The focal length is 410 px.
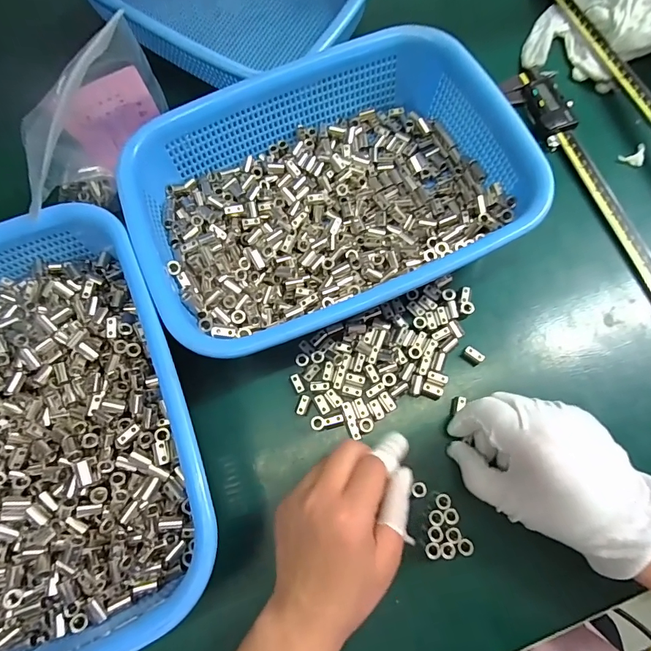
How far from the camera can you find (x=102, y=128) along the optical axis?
31.6 centimetres

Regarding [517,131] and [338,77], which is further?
[338,77]

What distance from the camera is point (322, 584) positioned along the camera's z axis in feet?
0.743

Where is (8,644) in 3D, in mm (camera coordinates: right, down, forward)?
(-190, 191, 245)

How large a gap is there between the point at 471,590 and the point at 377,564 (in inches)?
3.49

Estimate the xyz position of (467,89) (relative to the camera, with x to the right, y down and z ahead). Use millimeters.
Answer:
(113, -187, 324)

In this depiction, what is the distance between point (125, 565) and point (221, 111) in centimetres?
34.0

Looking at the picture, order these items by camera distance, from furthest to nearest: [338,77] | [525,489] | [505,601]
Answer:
[338,77]
[505,601]
[525,489]

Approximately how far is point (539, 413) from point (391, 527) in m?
0.112

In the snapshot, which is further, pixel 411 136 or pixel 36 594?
pixel 411 136

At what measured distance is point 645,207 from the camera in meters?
0.368

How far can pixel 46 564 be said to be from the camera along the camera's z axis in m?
0.247

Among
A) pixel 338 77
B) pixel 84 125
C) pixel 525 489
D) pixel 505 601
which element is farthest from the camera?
pixel 338 77

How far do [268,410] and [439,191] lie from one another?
0.769 feet

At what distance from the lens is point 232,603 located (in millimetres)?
288

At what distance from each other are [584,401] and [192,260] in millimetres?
313

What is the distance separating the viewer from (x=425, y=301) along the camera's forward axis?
0.328 metres

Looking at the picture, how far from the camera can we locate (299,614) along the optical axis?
0.227 m

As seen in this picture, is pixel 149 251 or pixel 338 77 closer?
pixel 149 251

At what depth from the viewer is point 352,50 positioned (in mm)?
338

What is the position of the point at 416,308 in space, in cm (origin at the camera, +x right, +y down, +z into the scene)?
(7.3, -1.4, 32.7)

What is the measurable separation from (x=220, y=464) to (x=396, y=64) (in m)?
0.364

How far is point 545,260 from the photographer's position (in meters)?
0.334
